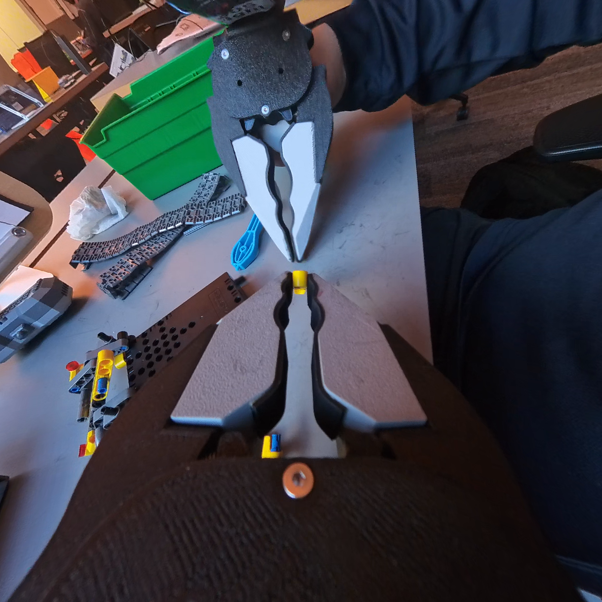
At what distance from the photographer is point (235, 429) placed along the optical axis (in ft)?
0.212

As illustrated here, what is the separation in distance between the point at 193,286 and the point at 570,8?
1.246 feet

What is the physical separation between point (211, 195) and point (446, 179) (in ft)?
3.822

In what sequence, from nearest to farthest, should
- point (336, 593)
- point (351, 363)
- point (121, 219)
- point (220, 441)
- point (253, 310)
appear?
1. point (336, 593)
2. point (220, 441)
3. point (351, 363)
4. point (253, 310)
5. point (121, 219)

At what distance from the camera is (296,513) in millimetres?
46

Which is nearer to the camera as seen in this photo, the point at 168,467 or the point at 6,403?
the point at 168,467

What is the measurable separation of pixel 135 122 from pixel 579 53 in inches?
83.27

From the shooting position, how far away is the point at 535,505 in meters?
0.132

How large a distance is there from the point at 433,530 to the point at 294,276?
0.114 metres

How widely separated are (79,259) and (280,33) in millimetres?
356

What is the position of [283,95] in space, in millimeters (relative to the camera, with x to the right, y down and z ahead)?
(-12, -142, 177)

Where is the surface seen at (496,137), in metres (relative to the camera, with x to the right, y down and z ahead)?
(0.884, -0.741, 1.163)

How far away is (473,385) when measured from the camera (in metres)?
0.178

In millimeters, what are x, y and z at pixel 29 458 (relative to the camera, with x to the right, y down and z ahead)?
(-226, 131, 216)

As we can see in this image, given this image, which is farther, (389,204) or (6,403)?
(6,403)

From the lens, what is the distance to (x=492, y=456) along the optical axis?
5.7cm

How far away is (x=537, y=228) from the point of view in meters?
0.229

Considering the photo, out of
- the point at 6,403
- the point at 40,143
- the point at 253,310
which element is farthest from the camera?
the point at 40,143

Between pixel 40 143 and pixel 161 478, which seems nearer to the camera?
pixel 161 478

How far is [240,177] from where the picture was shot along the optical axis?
0.205 m

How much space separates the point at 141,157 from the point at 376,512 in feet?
1.475

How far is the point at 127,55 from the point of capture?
2.488 meters

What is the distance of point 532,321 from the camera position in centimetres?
15.3
